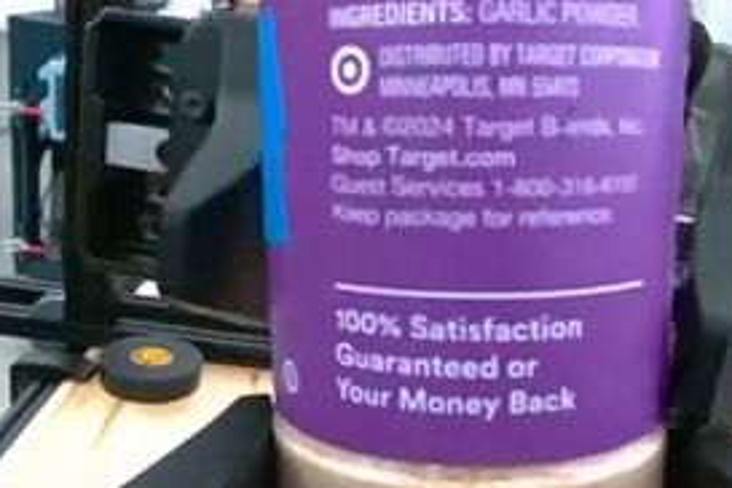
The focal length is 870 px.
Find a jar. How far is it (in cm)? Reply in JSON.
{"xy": [478, 264], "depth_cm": 8.2}
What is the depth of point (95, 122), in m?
0.188
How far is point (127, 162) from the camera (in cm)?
19.2
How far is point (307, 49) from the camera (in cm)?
8.5
